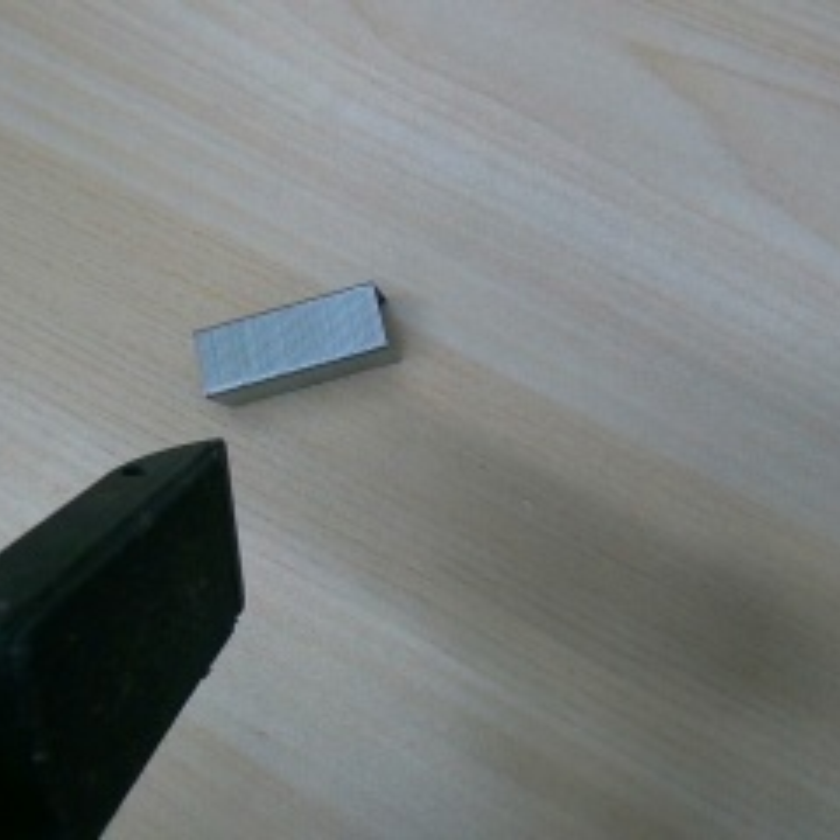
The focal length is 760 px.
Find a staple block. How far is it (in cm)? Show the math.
Location: (292, 344)
Edges: (202, 372), (387, 319)
Size in the image = sqrt((387 - 202)^2 + (372 - 319)^2) = 192 px
Real size: about 3.4 cm
Distance = focal length * real size / size in the image = 760 * 3.4 / 192 = 13.5 cm
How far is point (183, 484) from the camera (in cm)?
7.7
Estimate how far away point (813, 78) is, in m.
0.14
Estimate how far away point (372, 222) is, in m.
0.14
